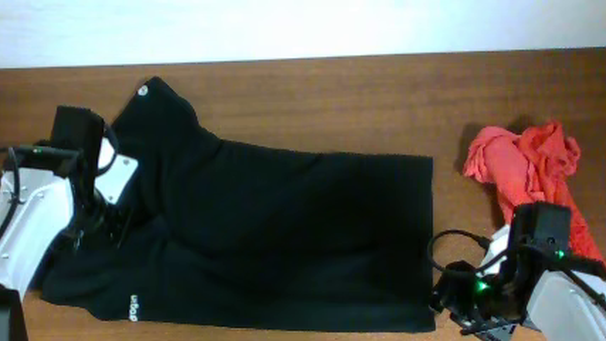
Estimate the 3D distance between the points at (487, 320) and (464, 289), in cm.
4.9
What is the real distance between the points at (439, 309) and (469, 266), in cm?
6.5
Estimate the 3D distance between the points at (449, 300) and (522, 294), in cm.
14.8
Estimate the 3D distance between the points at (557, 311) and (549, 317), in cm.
1.2
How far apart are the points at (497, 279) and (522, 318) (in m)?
0.06
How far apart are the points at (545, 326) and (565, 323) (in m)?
0.04
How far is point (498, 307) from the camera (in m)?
0.74
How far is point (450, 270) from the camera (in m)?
0.83
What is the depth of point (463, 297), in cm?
80.2
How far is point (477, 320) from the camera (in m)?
0.79
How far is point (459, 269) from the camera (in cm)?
80.7
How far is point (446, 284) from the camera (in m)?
0.82
